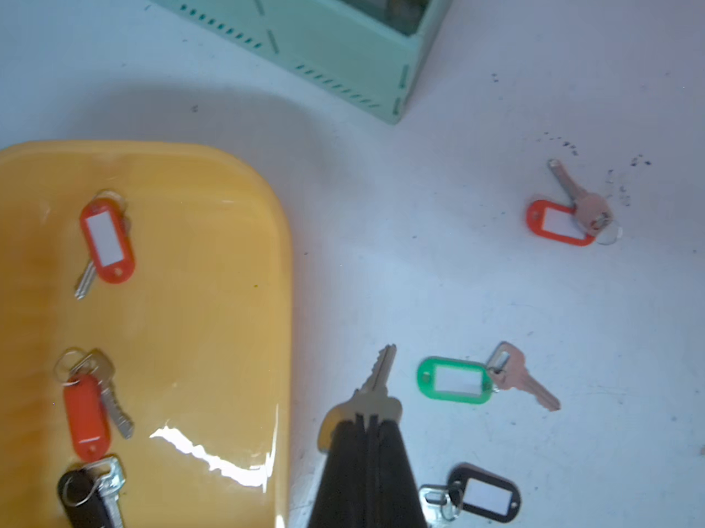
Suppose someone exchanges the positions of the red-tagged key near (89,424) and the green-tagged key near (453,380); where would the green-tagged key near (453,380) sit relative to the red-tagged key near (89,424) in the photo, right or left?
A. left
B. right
A
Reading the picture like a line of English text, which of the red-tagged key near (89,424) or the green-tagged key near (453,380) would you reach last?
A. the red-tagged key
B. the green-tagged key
B
